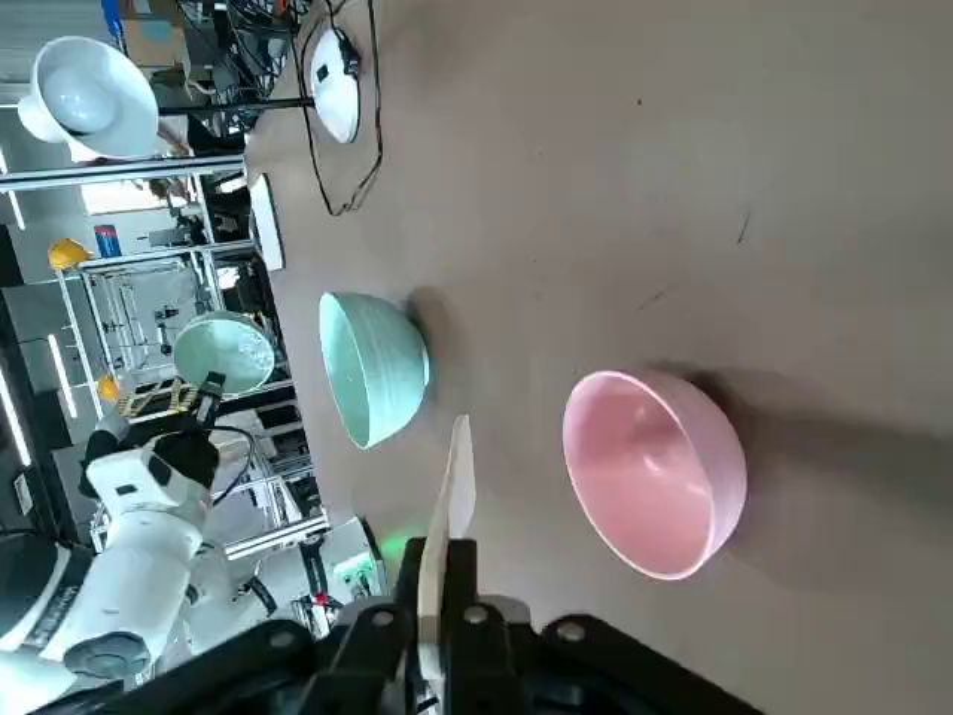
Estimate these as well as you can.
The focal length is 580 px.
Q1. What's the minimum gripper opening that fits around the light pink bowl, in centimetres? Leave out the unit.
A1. 11.5

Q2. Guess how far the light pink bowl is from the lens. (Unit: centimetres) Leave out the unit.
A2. 36.4

